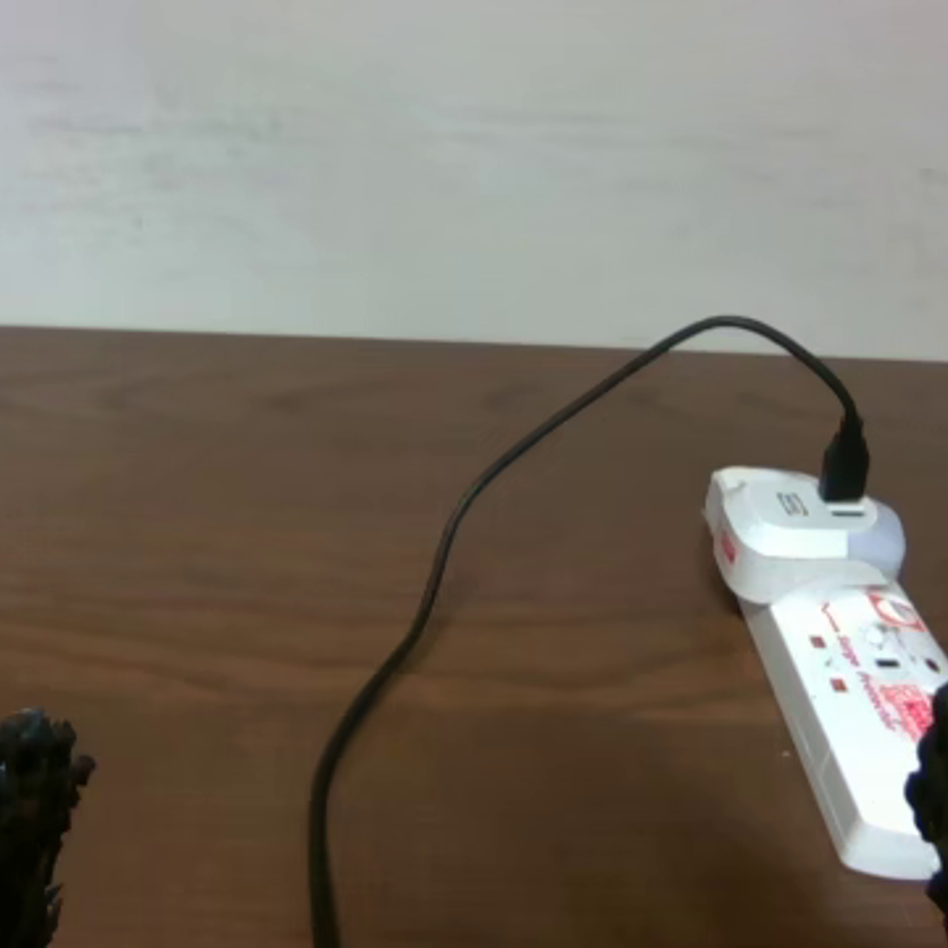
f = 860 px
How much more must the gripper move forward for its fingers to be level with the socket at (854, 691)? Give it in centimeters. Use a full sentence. The fingertips would draw level with the socket at (854, 691) after a forward move of 16.9 cm.
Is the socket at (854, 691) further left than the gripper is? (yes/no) no
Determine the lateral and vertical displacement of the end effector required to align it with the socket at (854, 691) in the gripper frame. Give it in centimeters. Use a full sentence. In the tool frame, pointing the fingers straight at the socket at (854, 691) calls for a shift of 13.4 cm right and 12.4 cm down.
